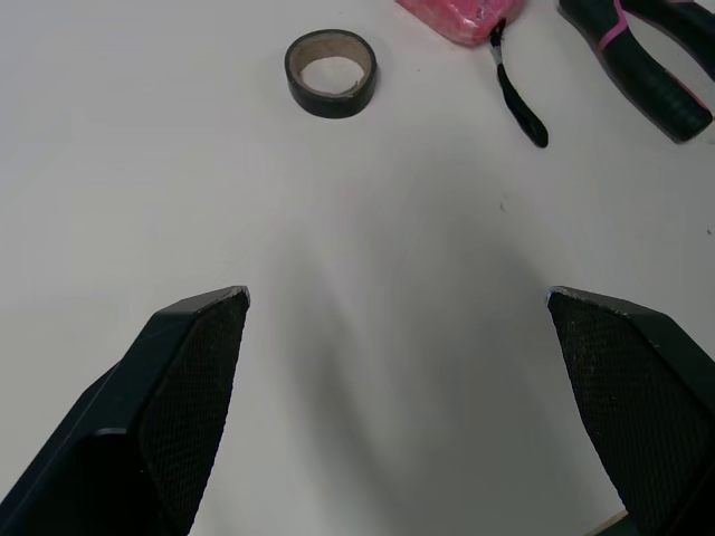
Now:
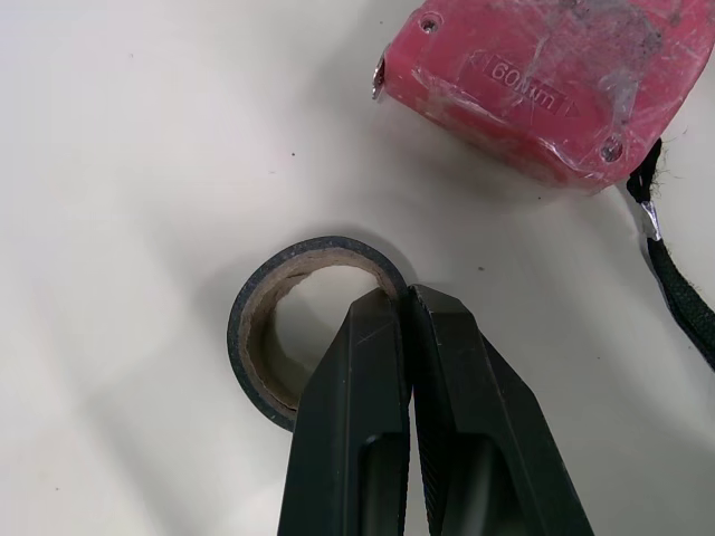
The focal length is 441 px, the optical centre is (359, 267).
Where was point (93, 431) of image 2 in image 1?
[201, 111]
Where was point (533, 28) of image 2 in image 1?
out of view
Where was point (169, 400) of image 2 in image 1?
[245, 102]
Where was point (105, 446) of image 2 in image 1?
[205, 118]
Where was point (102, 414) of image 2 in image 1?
[208, 105]
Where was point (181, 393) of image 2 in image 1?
[252, 99]
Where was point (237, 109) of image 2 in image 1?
out of view
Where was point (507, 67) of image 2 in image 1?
out of view
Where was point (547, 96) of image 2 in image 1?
out of view
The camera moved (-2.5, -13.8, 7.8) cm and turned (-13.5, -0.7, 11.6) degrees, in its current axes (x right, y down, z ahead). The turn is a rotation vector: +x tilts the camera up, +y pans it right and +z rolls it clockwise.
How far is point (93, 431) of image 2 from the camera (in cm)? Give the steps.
Same point in image 1: (201, 111)
Lens distortion: small
With the camera's turn undone = (201, 111) rotated by (13.5, 0.7, -11.6) degrees = (147, 23)
Shift in y = 23 − 431 = -408 px
Pixels from centre = 23 − 267 = -244 px
Depth = (focal length × move down − pixels from centre × move ahead) / shift = (441 × (-13.8) − (-244) × 7.8) / (-408) = (-6085.8 − (-1903.2)) / (-408) = -4182.6 / (-408) = 10.3 cm
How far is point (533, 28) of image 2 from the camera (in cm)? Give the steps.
Same point in image 1: out of view, so can't triangulate
Depth by eye ≈ 8.8 cm
